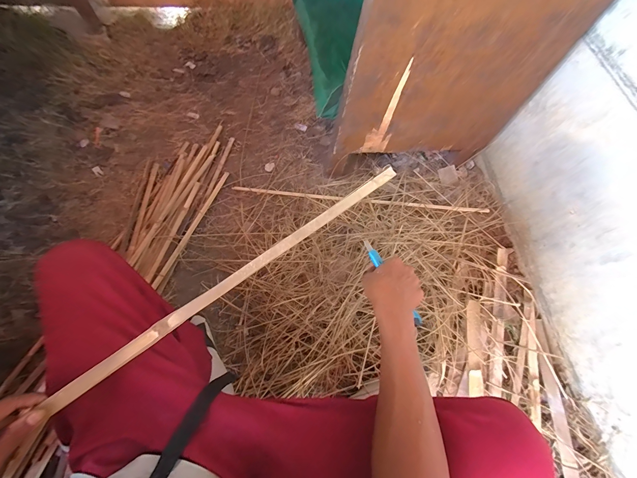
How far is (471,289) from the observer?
777mm

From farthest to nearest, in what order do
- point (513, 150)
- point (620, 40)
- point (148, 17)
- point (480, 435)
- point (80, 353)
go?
point (148, 17)
point (513, 150)
point (620, 40)
point (80, 353)
point (480, 435)

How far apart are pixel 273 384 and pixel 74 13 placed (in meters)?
1.508

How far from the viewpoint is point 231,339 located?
77.0cm

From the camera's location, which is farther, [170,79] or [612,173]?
[170,79]

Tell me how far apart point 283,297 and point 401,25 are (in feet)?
2.158

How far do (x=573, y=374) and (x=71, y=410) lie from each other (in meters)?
1.046

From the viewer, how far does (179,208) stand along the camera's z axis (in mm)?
904

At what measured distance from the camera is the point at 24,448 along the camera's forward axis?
2.059ft

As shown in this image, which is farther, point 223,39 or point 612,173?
point 223,39

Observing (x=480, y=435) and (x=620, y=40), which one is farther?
(x=620, y=40)

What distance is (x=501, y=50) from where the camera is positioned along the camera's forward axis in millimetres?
626

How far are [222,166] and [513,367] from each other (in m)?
1.032

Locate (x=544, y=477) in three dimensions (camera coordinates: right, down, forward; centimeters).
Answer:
(23.4, 24.7, 29.5)

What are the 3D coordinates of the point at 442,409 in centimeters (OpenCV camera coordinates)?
(16.3, 22.3, 37.3)

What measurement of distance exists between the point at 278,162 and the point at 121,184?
526mm

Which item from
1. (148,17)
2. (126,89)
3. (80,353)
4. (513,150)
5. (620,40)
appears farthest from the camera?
(148,17)

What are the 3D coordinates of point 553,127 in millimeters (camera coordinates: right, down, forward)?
(612, -290, 743)

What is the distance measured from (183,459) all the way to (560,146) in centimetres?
101.6

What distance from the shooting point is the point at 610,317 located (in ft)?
2.032

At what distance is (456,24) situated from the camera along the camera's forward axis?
564mm

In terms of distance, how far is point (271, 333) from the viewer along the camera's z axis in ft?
2.455

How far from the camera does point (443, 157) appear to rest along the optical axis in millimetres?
1066
